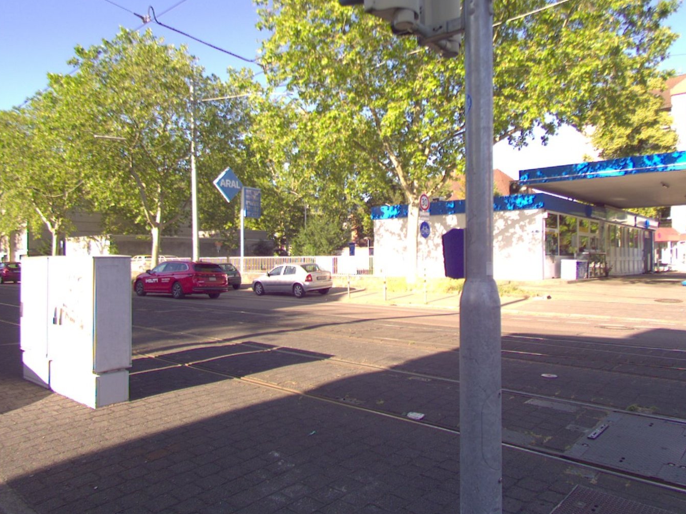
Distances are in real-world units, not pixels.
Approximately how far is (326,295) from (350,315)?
9718 mm

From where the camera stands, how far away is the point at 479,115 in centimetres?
189

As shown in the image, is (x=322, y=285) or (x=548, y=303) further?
(x=322, y=285)

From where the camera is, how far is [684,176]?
21.4m

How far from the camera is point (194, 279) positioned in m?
18.3

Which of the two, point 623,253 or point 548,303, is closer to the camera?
point 548,303

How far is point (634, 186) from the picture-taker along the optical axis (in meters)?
24.0

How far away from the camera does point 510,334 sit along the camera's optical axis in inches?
357

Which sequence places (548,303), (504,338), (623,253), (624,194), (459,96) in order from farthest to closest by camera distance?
(623,253)
(624,194)
(548,303)
(504,338)
(459,96)

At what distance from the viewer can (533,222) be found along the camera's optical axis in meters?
23.0

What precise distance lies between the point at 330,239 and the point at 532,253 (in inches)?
497

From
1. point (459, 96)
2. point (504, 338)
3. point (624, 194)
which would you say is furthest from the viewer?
point (624, 194)

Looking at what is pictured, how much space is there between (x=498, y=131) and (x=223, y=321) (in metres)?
10.3

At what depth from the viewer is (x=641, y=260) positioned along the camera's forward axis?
3762cm

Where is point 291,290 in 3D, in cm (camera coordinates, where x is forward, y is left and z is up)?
(2152, 218, -139)

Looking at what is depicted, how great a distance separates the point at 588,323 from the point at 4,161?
4287 cm

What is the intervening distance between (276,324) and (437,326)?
3.32 m

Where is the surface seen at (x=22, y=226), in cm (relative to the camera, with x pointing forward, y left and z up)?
(5155, 3253, 301)

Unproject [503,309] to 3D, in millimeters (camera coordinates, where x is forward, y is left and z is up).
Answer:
(15560, -4926, -1574)

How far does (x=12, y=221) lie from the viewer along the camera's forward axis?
45216 millimetres

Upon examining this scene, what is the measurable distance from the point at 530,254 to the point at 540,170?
373cm

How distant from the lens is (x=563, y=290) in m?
19.5

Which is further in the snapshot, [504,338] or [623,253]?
[623,253]
